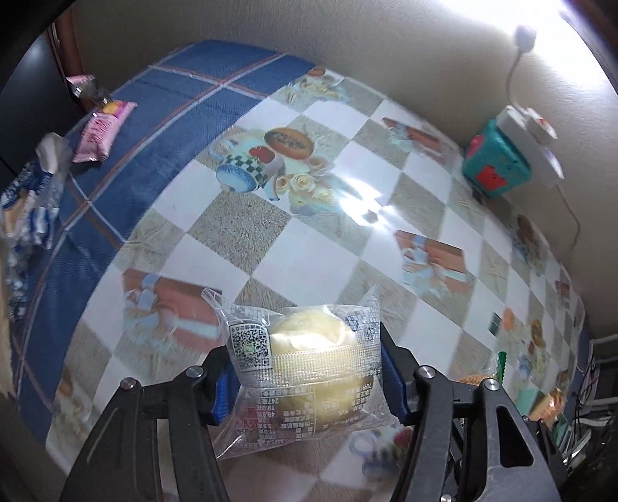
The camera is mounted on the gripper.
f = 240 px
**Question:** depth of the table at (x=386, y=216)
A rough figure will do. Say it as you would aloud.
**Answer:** twenty-one centimetres

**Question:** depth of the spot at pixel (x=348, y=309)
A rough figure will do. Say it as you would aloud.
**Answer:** ten centimetres

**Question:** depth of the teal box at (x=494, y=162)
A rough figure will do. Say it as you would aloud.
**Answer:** twenty-one centimetres

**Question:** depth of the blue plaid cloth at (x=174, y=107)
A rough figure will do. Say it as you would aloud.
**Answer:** twenty-one centimetres

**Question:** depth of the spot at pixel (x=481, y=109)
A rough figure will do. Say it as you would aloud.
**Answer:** twenty-one centimetres

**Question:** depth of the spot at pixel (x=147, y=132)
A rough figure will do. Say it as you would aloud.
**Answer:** twenty centimetres

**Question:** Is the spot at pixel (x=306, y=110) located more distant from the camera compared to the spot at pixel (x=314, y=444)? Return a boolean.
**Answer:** true

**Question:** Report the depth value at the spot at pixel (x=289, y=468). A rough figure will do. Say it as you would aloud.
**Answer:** fourteen centimetres

